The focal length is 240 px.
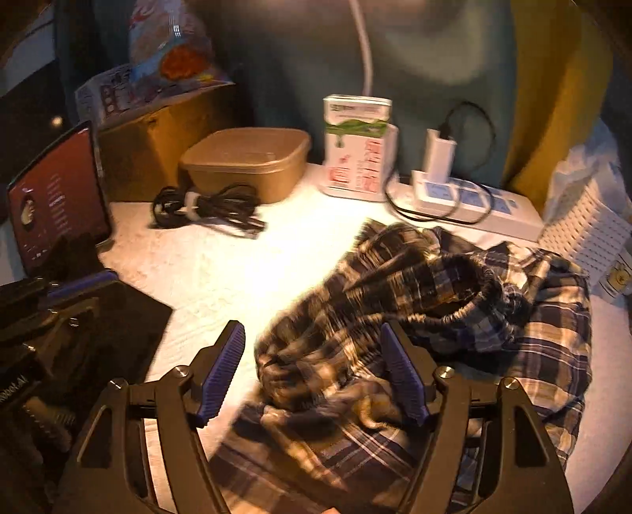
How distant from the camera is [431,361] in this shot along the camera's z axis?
0.076 m

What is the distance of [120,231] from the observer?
0.270 meters

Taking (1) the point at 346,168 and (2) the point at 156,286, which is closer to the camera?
(2) the point at 156,286

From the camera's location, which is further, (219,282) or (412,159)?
(412,159)

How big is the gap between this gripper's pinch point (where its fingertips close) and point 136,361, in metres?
0.149

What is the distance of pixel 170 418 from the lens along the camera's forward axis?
48 millimetres

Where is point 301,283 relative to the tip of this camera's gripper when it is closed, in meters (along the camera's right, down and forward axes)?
(-0.011, -0.015, 0.076)

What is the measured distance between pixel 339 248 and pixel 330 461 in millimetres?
180

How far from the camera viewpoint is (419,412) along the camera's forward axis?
6.0cm

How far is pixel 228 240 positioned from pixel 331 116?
0.169m

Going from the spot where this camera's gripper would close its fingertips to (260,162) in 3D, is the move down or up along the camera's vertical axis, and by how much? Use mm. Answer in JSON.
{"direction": "up", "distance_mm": 140}

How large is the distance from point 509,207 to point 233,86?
44.8cm

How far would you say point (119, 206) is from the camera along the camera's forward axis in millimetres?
316

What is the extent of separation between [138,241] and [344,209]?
0.863 feet

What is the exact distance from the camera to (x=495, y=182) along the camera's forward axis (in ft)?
0.804

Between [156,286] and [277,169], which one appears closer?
[156,286]

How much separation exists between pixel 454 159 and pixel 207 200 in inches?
11.96

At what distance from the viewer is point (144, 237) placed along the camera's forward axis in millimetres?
257

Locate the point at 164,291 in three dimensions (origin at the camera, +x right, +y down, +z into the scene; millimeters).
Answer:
(-146, 32, 204)

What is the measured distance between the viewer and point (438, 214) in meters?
0.240

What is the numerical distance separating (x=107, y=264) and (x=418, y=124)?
428 mm

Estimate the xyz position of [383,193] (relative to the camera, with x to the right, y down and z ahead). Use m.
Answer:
(0.082, -0.076, 0.267)

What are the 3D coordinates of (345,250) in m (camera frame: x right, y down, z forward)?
(0.031, -0.008, 0.228)

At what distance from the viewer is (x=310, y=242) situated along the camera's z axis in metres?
0.237

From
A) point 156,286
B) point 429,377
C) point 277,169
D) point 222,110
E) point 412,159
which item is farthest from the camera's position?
point 222,110

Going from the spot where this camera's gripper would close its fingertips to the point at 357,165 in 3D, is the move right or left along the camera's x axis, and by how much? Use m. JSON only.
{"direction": "right", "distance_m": 0.047}

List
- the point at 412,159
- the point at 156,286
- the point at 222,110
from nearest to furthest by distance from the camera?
the point at 156,286 < the point at 412,159 < the point at 222,110
